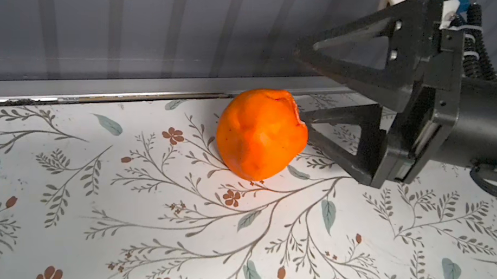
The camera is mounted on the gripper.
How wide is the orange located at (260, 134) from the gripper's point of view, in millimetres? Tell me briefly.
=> The orange located at (260, 134) is approximately 70 mm in width.
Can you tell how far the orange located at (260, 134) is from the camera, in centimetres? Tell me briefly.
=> Along the camera's viewing axis, the orange located at (260, 134) is 28.0 cm out.
